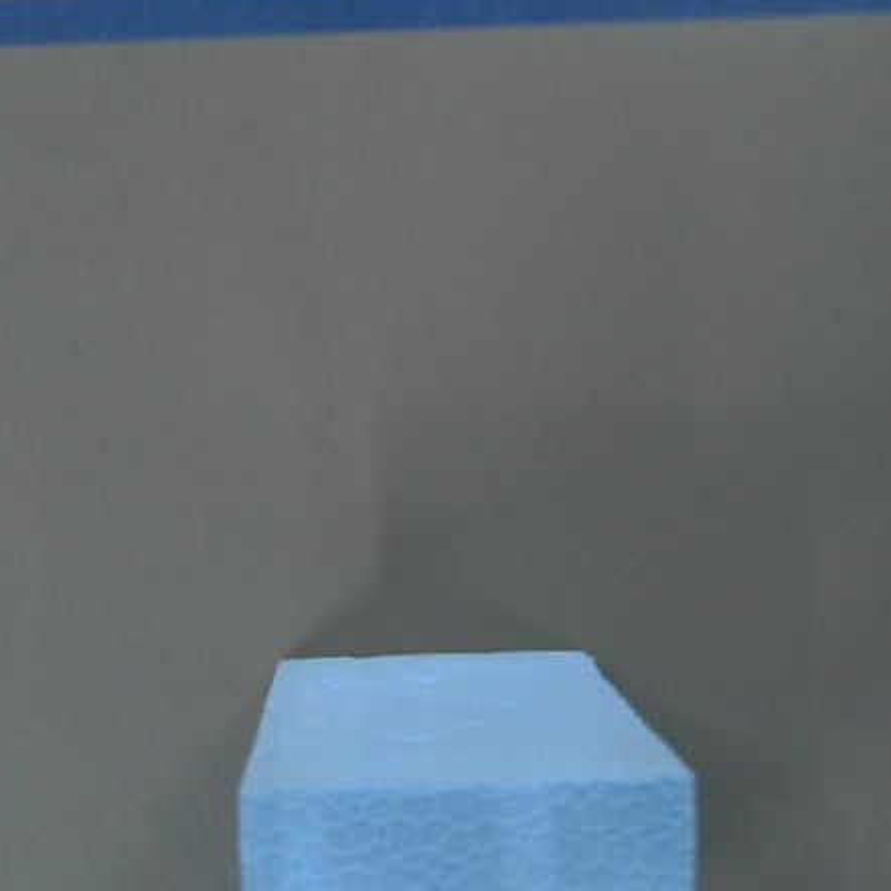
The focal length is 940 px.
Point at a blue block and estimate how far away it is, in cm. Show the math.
Pixel: (503, 770)
Opposite edges: (246, 771), (687, 771)
Apparent size = 687 - 246 = 441 px
Actual size ≈ 6.0 cm
Distance from the camera = focal length * actual size / apparent size = 940 * 6.0 / 441 = 12.8 cm
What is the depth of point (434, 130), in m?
0.188
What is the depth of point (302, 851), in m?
0.122
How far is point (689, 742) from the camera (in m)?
0.188
